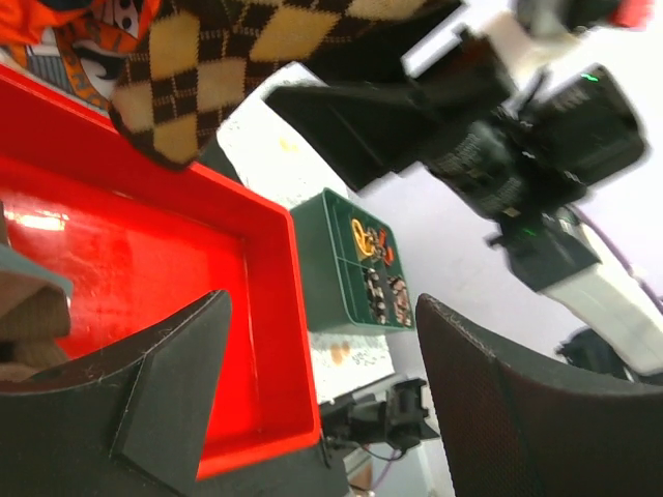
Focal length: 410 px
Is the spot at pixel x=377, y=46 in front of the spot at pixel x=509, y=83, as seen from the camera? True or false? False.
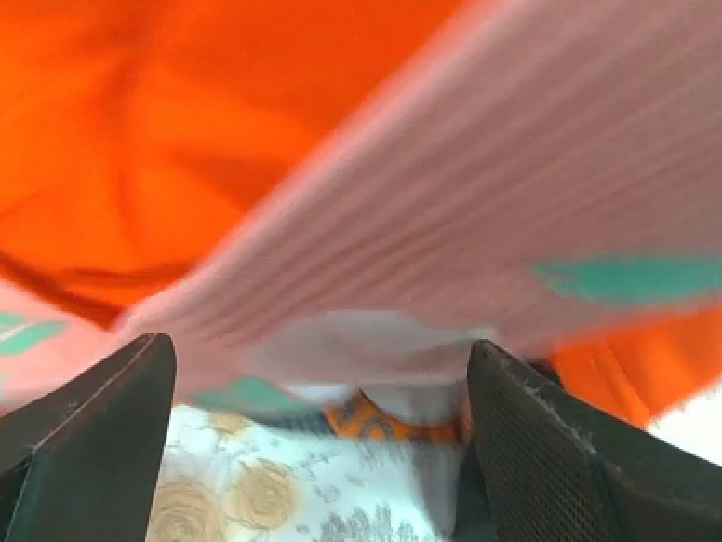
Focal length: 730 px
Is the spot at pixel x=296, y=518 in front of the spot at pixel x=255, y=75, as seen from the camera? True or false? False.
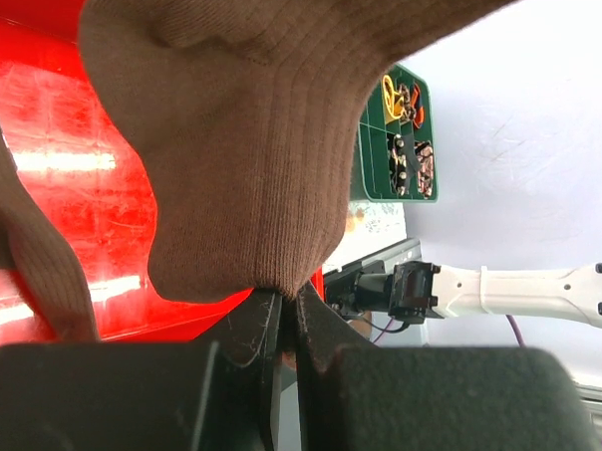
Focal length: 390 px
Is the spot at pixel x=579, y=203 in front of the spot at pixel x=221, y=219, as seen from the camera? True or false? False.
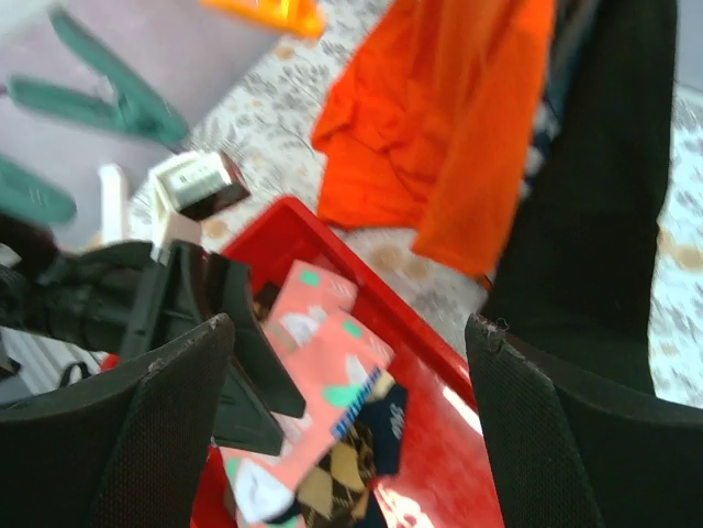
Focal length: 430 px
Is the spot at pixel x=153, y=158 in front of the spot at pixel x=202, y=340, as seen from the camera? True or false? False.
